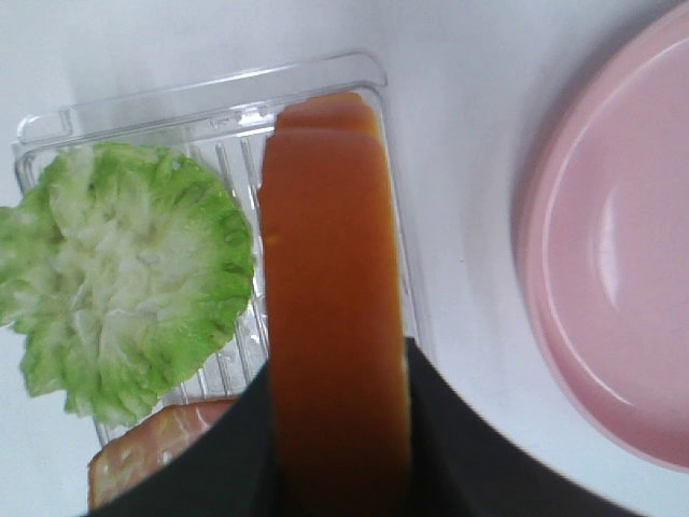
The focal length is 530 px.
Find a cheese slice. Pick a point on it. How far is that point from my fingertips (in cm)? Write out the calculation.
Where the fingertips would meet: at (342, 374), depth ≈ 12.1 cm
Cheese slice: at (338, 365), depth ≈ 7.0 cm
Forward = object depth - fingertip depth = 7.0 - 12.1 = -5.1 cm
Right of the fingertips ≈ 0.0 cm
Down from the fingertips ≈ -1.5 cm
Total distance = sqrt(forward^2 + right^2 + down^2) = sqrt((-5.1)^2 + 0.0^2 + (-1.5)^2) = 5.3 cm
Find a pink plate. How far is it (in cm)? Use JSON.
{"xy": [604, 237], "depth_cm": 24.3}
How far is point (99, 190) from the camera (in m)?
0.202
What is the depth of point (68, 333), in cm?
19.5
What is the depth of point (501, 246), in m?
0.249
